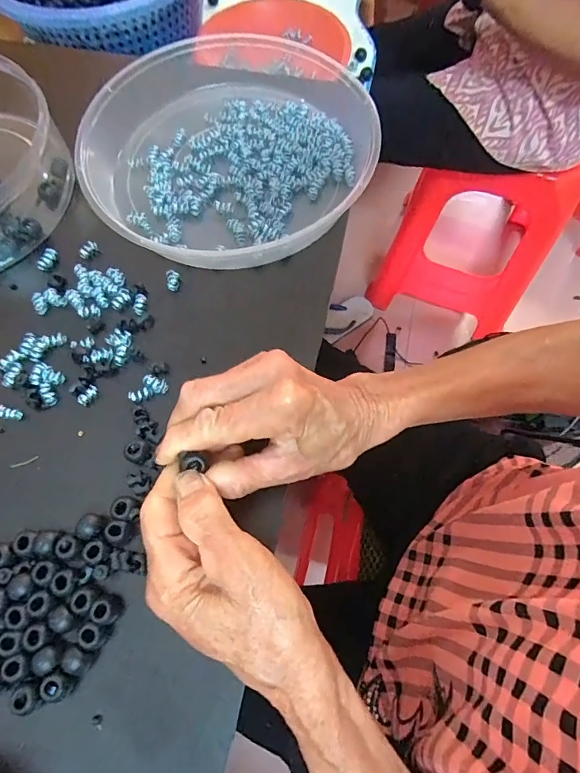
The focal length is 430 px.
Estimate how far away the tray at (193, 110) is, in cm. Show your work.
Edge pixels: (73, 152), (380, 152)
True size: about 25.4 cm
Apparent size = 380 - 73 = 307 px
Distance = focal length * true size / apparent size = 430 * 25.4 / 307 = 35.6 cm
